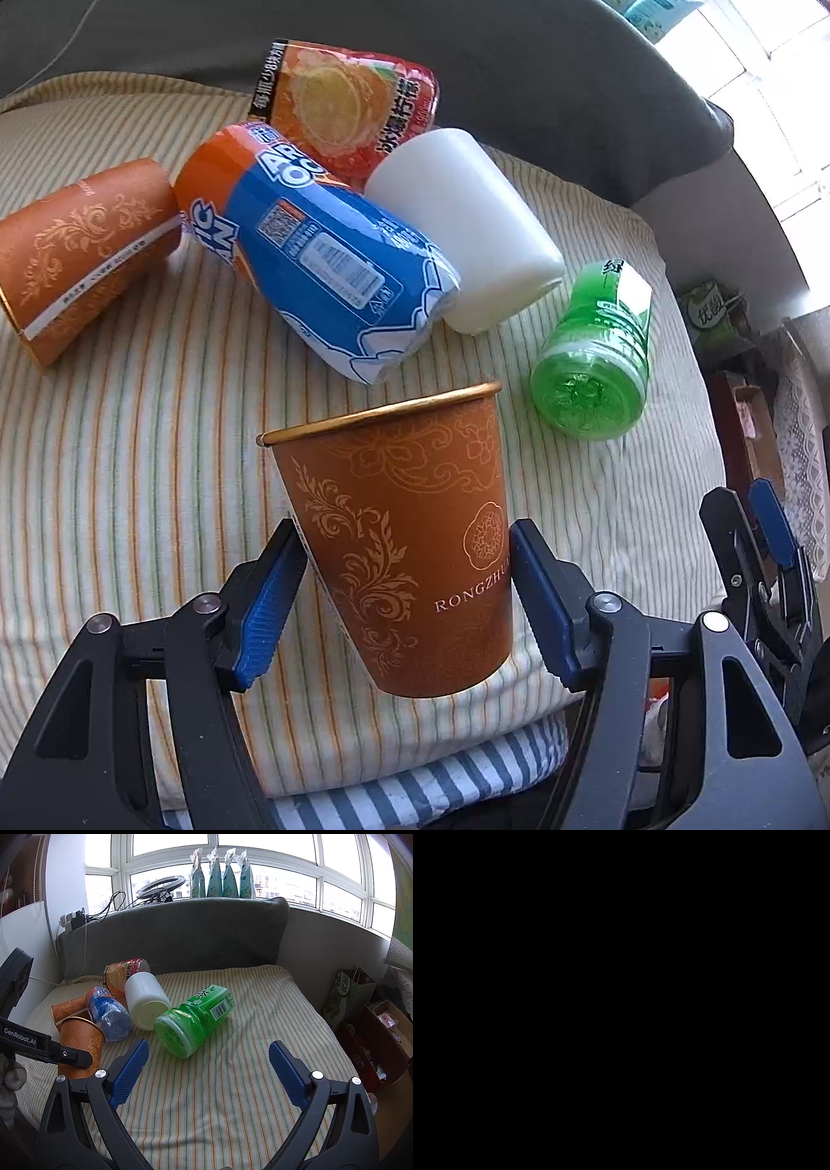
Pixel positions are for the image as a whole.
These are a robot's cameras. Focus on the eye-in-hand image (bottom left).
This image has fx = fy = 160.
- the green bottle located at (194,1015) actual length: 13 cm
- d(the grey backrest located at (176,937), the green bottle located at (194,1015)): 30 cm
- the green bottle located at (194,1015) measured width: 6 cm
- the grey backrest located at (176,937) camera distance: 42 cm
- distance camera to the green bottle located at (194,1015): 20 cm
